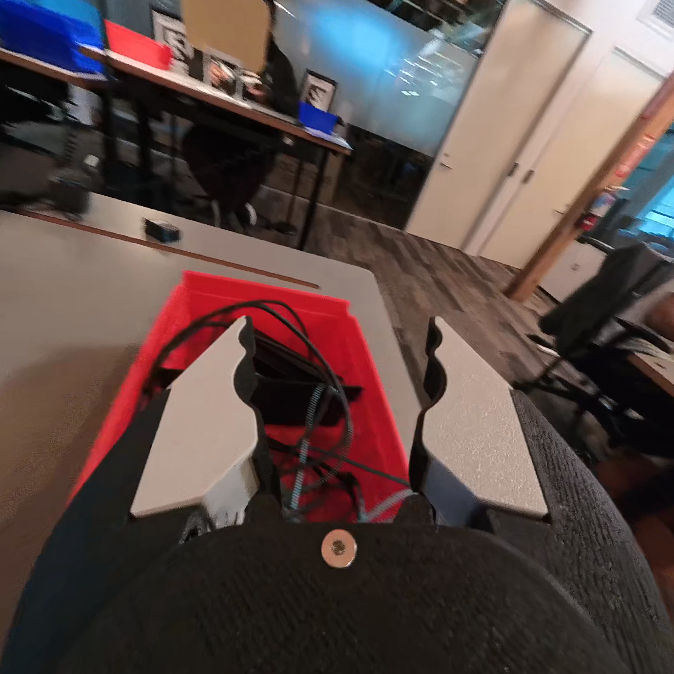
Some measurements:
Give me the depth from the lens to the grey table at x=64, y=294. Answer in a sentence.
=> The grey table at x=64, y=294 has a depth from the camera of 406 millimeters.
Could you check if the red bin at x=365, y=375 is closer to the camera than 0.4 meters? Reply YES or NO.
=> YES
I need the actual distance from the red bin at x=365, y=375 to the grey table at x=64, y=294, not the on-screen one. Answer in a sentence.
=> In the real scene, the red bin at x=365, y=375 and the grey table at x=64, y=294 are separated by 415 millimeters, point to point.
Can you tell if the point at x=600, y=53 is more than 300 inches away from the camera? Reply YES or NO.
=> NO
